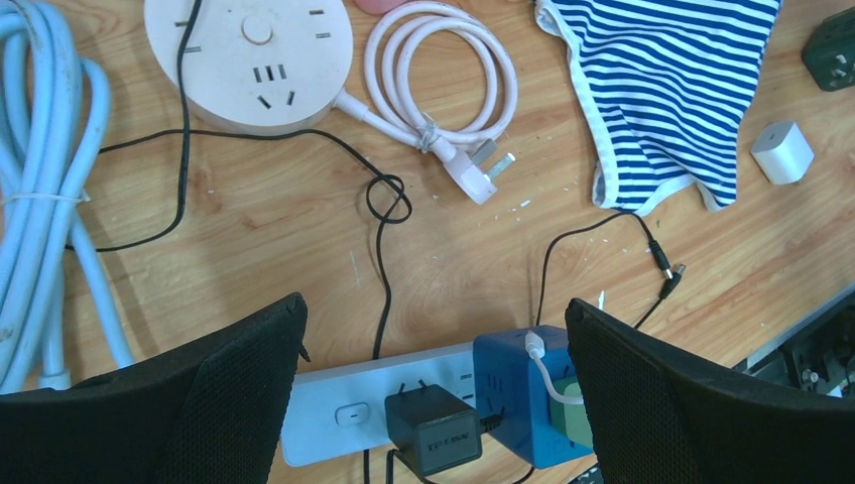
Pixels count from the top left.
Relative to the jaws, the side-to-side position of the power strip at pixel (334, 426) is 5.4 cm to the left.
